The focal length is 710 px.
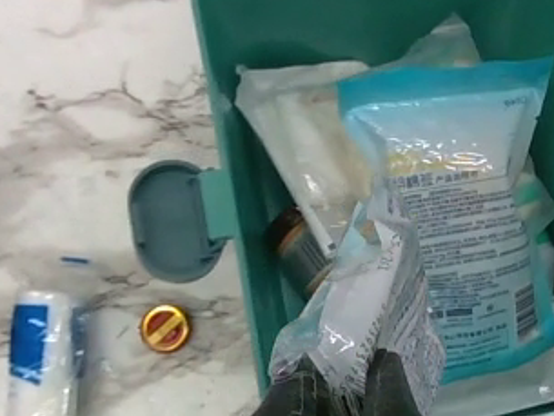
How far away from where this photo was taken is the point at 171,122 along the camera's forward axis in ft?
1.400

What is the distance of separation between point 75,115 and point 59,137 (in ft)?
0.051

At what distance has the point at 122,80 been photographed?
438 mm

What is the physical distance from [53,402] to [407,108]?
0.732 feet

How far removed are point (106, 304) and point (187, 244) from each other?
0.134 m

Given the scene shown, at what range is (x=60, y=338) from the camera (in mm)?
371

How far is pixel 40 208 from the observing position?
0.419 m

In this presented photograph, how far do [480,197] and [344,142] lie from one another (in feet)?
0.249

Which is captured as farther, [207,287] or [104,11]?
[104,11]

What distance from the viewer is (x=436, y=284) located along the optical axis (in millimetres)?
311

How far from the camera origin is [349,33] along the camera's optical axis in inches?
14.86

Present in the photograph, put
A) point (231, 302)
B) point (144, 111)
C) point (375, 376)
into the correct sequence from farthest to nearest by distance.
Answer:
point (144, 111)
point (231, 302)
point (375, 376)

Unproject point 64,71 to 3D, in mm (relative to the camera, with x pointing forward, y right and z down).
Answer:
(443, -121, -78)

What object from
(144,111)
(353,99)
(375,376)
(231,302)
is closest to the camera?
(375,376)

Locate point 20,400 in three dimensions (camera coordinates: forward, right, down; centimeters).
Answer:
(36.1, -12.5, 9.5)

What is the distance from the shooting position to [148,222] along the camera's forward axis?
0.944ft

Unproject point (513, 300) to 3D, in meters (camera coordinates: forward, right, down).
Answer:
(0.311, 0.107, 0.042)

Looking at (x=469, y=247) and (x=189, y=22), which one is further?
(x=189, y=22)

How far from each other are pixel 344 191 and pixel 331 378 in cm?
22.7

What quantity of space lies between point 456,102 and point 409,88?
0.022 meters

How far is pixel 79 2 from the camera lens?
0.455 m

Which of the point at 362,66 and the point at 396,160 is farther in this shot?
the point at 362,66

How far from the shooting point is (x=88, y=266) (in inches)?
16.00
